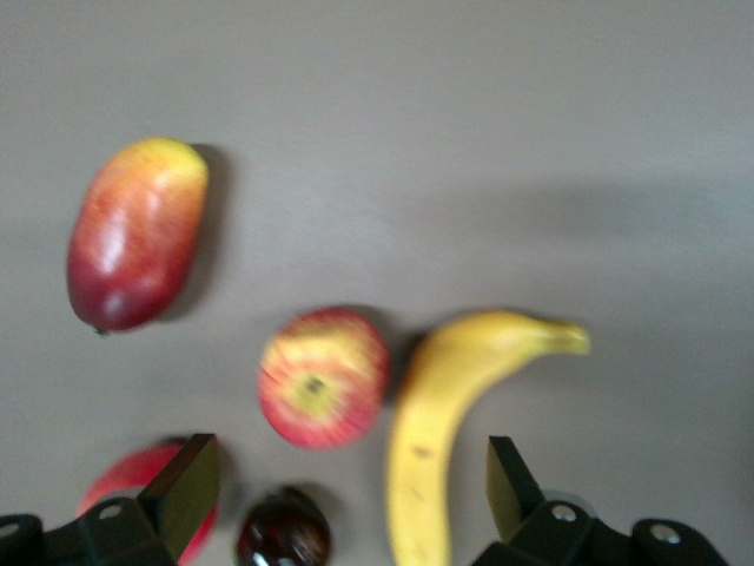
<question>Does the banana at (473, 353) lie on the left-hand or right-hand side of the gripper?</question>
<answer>right</answer>
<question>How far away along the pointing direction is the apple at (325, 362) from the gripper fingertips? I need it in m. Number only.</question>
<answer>0.069</answer>
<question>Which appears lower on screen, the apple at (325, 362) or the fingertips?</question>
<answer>the fingertips</answer>
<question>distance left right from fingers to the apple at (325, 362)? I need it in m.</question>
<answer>0.018 to the left</answer>
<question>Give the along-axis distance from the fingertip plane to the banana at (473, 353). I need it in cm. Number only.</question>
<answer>8.6</answer>
